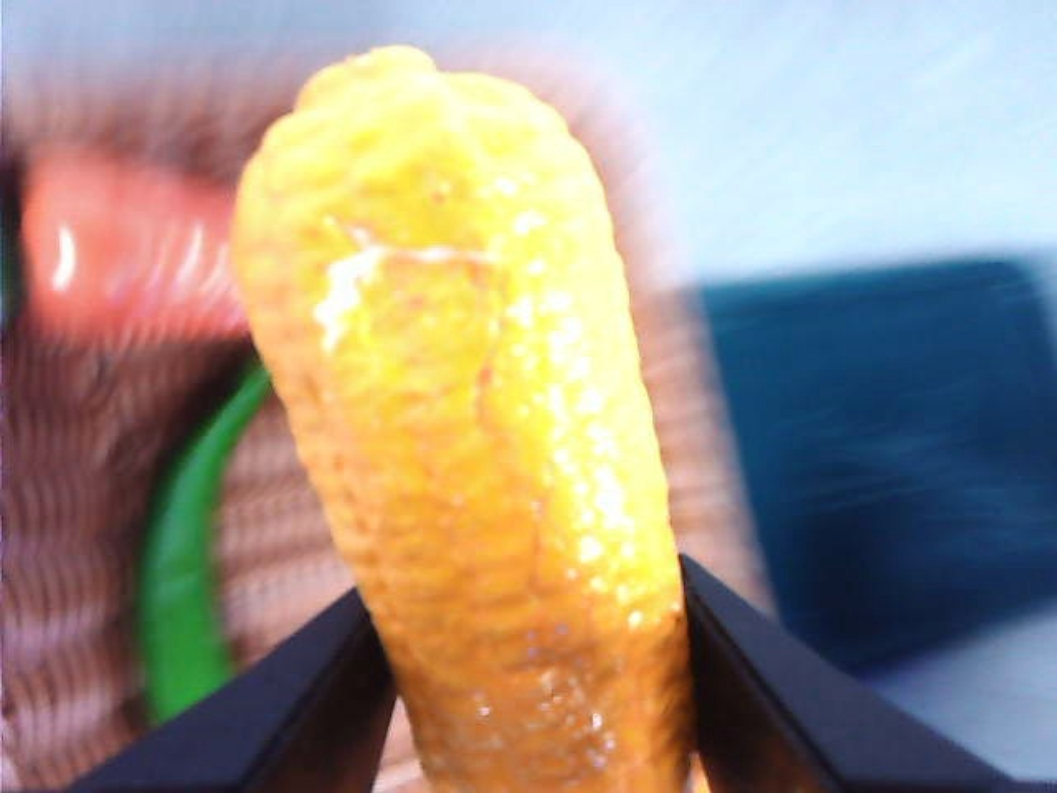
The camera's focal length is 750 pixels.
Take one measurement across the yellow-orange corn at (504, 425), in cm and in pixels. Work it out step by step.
Physical span ≈ 4.1 cm
Edges: (311, 474), (645, 391)
Span in the image = sqrt((645 - 311)^2 + (474 - 391)^2) = 344 px
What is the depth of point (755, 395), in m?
0.315
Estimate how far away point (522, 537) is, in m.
0.083
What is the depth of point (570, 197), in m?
0.084
